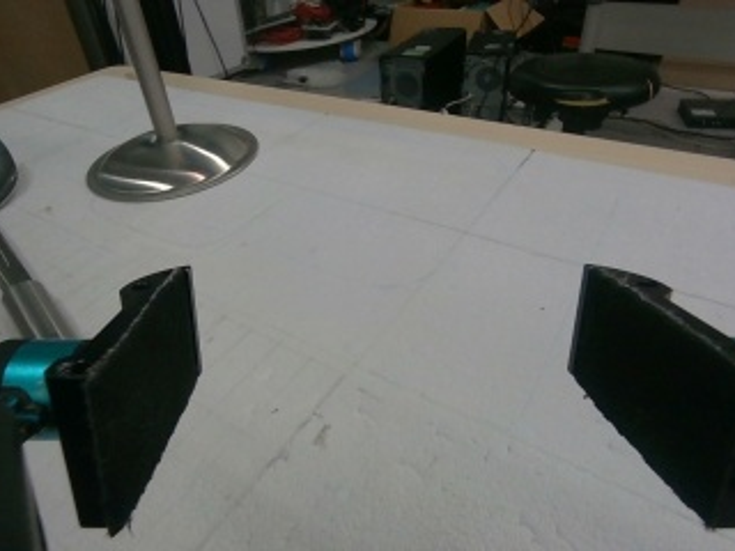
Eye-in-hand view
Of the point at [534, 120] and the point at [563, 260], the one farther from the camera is the point at [534, 120].
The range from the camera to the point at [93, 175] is 403mm.
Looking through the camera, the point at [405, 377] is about 226mm away.
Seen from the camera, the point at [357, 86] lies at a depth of 2341mm.
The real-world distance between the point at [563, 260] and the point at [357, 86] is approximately 2241mm.
